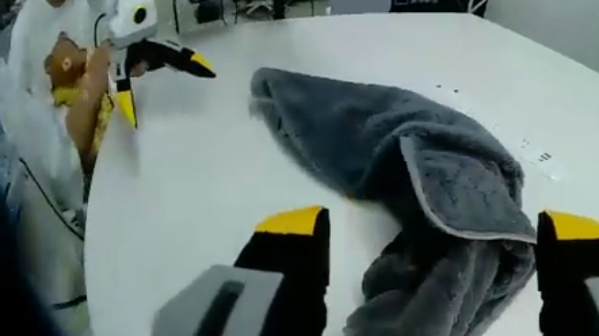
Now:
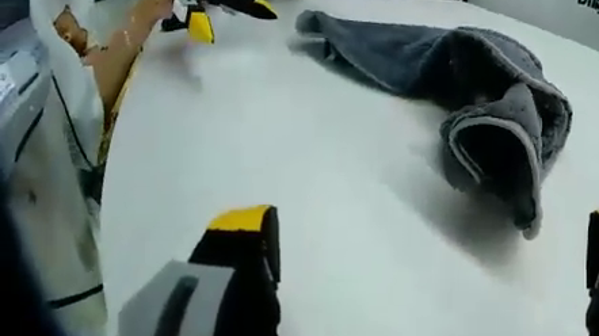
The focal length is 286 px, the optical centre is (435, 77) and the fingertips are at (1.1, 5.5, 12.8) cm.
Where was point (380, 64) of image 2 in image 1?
[327, 150]
